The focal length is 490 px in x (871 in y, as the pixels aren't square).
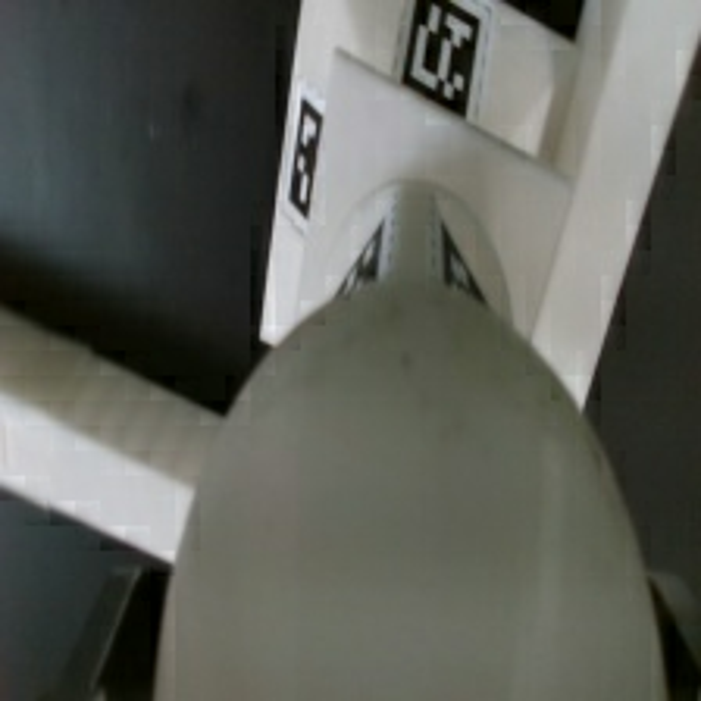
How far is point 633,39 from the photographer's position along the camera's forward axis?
0.133 metres

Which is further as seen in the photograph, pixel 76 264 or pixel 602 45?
pixel 76 264

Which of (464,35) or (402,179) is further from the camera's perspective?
(464,35)

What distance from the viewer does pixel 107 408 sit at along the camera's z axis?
0.185m

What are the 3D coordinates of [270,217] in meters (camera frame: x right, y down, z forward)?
(-0.031, -0.026, 0.181)

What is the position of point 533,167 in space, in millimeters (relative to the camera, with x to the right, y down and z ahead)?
(40, -22, 110)

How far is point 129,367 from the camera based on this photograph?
199mm

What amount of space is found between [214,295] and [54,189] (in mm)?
61

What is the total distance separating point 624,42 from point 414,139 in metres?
0.066

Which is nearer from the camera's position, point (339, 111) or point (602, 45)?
point (339, 111)

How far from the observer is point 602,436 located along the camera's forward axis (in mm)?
195

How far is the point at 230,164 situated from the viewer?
6.98 inches

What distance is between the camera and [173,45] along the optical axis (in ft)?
0.554

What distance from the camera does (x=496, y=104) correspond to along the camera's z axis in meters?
0.152

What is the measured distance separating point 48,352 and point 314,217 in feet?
0.438

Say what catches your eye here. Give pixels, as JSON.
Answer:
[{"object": "bulb", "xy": [392, 517]}]

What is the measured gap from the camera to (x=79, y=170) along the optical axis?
180 millimetres

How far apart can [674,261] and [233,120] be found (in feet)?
0.523
